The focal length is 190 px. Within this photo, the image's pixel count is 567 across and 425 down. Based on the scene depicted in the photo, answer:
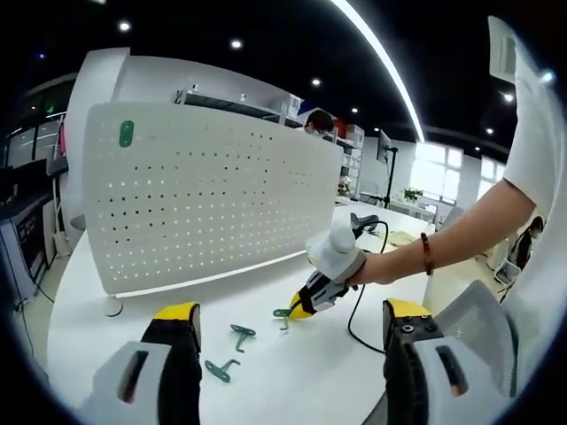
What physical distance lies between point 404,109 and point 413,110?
101.3 cm

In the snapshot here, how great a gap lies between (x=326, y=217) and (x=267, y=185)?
11.75 inches

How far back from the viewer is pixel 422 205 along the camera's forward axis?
3.089m

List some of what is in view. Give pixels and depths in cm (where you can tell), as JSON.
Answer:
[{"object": "black cable", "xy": [351, 318]}, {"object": "white pegboard", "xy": [209, 209], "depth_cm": 35.7}, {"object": "white table", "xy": [292, 372], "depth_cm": 20.9}, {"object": "small green tag", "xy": [126, 134]}, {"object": "beaded bracelet", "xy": [427, 253]}]

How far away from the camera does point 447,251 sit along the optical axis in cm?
19.0

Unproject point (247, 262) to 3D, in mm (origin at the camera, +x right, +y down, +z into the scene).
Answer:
(-106, 118, 468)

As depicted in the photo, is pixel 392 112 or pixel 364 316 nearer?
pixel 364 316

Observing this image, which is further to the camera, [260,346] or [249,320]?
[249,320]

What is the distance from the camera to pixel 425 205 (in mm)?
3219

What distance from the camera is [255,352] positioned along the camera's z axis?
237 millimetres

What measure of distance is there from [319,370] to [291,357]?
0.168 ft

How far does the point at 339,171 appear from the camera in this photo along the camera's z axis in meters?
0.635

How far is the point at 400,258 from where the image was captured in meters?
0.236

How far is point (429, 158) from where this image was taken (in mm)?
4326

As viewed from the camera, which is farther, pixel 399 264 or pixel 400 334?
pixel 399 264

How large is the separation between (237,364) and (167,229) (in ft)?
0.879

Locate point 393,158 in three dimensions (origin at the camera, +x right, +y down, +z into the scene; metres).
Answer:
(1.283, -0.718, 1.939)

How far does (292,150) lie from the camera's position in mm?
461
